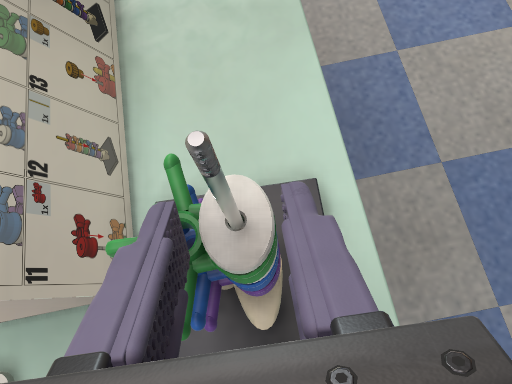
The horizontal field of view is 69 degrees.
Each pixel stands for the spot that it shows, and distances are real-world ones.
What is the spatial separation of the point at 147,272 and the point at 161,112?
12.22 inches

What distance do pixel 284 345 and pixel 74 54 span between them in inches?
14.99

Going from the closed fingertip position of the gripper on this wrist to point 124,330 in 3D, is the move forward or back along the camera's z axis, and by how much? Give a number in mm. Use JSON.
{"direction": "back", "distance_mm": 66}

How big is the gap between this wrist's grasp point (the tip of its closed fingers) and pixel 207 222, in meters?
0.02

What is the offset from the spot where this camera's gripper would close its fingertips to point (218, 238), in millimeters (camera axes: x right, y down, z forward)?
(-7, 8, 8)

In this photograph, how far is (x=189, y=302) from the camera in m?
0.17

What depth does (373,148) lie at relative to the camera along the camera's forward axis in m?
1.22

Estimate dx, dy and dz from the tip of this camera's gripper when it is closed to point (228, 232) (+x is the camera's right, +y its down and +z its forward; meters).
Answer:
(-0.003, 0.005, 0.009)

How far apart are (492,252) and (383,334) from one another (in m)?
1.23

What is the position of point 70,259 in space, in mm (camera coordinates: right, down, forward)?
(-142, 52, 285)

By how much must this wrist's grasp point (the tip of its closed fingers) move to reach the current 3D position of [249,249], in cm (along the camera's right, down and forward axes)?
(0.6, 1.2, 0.5)

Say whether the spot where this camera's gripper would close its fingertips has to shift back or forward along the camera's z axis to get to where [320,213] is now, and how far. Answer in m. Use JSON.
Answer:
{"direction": "forward", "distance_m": 0.173}

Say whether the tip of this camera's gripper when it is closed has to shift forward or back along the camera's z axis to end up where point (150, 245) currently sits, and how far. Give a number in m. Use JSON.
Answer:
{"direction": "back", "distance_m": 0.034}

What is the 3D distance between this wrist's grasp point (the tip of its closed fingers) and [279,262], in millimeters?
91

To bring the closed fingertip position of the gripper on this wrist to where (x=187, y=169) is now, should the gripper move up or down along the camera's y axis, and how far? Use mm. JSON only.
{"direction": "up", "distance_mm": 34}

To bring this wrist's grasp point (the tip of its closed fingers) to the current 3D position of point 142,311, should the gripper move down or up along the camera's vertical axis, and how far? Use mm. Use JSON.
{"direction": "down", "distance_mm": 17}

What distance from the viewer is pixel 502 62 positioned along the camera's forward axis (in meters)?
1.29

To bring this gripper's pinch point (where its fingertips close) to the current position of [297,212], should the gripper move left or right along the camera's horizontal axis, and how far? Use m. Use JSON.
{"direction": "right", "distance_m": 0.023}

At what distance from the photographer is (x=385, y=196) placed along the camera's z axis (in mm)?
1167

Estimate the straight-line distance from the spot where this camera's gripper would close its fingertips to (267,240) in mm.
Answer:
18
